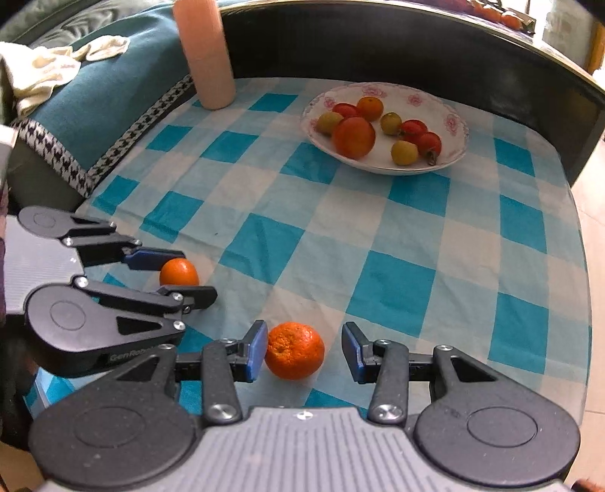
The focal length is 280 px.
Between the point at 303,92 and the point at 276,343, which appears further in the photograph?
the point at 303,92

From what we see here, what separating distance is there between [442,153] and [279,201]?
0.171 metres

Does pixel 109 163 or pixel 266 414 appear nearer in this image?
pixel 266 414

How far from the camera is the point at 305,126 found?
0.850ft

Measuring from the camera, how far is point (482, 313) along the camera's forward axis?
0.175 metres

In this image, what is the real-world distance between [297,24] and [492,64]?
0.268m

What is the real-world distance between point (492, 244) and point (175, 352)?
0.241 m

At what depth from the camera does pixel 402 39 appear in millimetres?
257

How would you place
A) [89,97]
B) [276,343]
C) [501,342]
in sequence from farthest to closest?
[89,97]
[501,342]
[276,343]

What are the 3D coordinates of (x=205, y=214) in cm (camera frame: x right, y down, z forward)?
(-9.3, -4.6, 25.3)

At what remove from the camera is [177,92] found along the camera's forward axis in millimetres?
359

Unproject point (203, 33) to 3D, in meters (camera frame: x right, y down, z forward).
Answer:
(-0.126, -0.290, 0.252)

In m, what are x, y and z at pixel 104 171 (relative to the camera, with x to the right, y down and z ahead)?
(-0.270, -0.124, 0.298)

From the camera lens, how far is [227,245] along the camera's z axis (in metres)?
0.232

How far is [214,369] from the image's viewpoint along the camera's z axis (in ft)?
0.251

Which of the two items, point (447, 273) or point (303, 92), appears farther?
point (303, 92)

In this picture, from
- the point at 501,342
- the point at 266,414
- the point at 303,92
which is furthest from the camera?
the point at 303,92

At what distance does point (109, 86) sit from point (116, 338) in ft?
1.136

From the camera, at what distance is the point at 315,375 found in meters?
0.172

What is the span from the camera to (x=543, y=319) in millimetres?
161

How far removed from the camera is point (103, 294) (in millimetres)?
118

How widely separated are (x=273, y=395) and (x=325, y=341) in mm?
50

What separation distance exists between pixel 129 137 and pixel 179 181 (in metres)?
0.140
